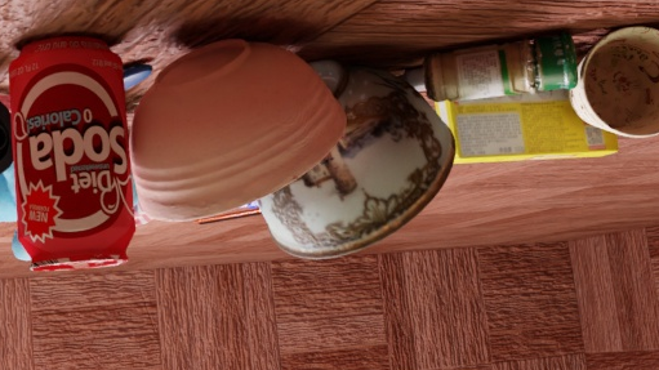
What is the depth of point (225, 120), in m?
0.743
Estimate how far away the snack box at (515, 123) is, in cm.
97.3
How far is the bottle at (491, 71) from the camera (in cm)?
87.6
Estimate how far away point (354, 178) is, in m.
0.830
